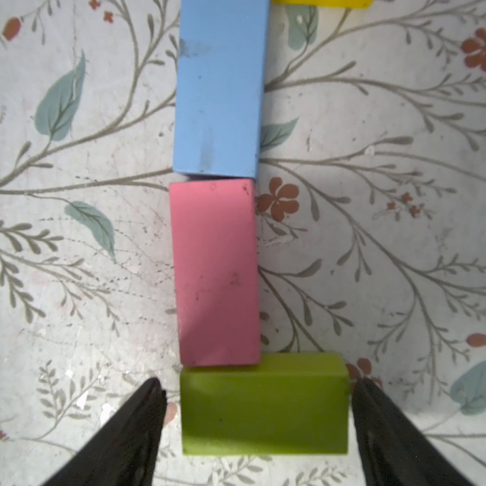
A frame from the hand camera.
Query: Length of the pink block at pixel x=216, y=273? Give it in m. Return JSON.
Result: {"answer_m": 0.06}
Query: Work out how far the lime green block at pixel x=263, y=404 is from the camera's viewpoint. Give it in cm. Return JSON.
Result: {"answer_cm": 10}
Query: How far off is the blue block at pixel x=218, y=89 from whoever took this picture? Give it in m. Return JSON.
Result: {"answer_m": 0.09}
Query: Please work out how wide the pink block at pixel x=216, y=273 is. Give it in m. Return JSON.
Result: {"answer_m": 0.03}
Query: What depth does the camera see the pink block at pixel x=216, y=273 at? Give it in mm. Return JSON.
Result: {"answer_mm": 94}
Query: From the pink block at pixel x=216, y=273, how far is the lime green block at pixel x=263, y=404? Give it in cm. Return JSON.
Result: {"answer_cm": 5}
